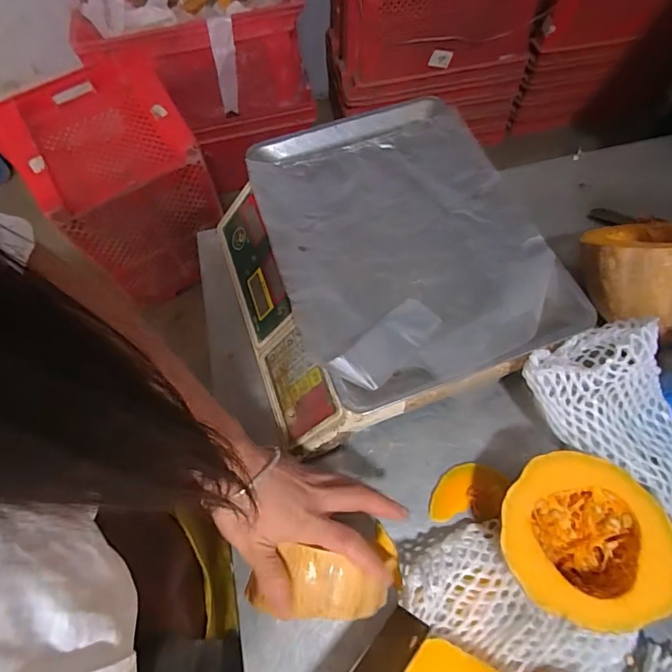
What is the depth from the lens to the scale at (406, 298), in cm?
48.0
